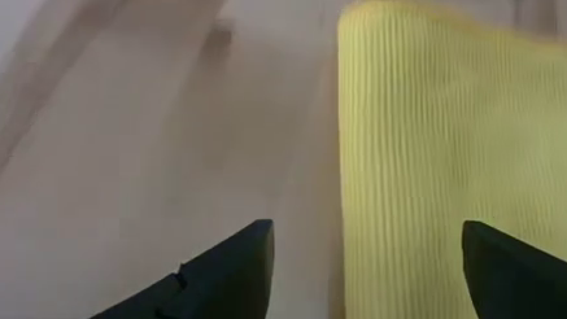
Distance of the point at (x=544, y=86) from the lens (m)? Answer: around 0.155 m
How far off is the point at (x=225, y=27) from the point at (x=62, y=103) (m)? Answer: around 0.060 m
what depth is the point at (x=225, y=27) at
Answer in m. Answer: around 0.159 m
